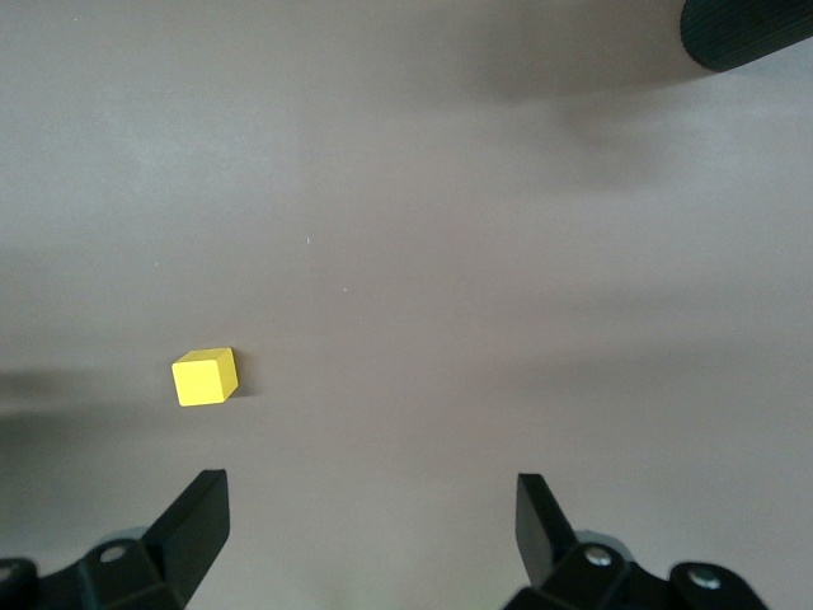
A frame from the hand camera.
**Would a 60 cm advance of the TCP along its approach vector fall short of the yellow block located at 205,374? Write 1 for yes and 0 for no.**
0

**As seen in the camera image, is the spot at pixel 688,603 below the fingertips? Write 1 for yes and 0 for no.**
1

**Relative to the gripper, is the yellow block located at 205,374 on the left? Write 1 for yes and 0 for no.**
1

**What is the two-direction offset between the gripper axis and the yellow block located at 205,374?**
left: 20.2 cm, down: 5.2 cm

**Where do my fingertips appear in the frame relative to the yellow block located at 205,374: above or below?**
below

